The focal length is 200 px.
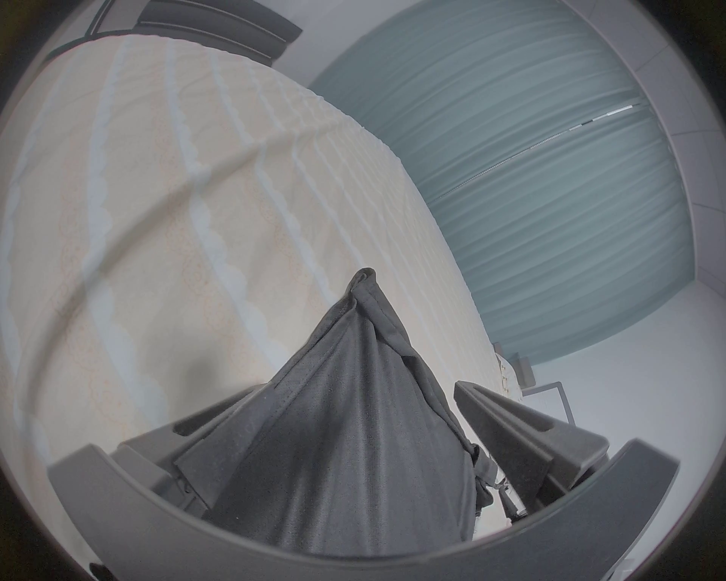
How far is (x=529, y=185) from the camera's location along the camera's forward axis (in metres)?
0.989

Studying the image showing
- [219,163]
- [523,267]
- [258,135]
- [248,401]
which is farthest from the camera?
[523,267]

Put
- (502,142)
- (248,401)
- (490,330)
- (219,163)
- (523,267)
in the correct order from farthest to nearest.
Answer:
1. (490,330)
2. (523,267)
3. (502,142)
4. (219,163)
5. (248,401)

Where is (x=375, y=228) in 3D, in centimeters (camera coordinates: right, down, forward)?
(2.2, -10.4, 32.1)

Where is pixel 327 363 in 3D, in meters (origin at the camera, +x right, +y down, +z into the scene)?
(-0.028, 0.058, 0.148)

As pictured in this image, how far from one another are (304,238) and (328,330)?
90mm

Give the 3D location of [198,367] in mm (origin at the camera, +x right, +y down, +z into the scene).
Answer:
(-88, 42, 82)

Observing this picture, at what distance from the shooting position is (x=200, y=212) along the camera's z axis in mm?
107

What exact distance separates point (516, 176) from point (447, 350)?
4.645ft

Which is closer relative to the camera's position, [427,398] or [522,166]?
[427,398]

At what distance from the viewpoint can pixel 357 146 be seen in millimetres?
458

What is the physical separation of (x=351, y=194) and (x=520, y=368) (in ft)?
6.373

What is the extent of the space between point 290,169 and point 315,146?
4.58 inches

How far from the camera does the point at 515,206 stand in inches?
42.97

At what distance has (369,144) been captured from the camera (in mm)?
602

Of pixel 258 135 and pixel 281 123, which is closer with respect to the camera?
pixel 258 135

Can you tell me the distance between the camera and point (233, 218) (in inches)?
5.05

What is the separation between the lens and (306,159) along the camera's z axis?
0.239 metres

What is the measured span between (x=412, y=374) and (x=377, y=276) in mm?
134

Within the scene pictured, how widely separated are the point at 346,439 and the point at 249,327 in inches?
4.31

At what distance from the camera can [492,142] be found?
0.992 metres

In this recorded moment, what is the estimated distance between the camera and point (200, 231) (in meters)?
0.105

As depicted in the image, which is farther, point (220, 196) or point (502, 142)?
point (502, 142)
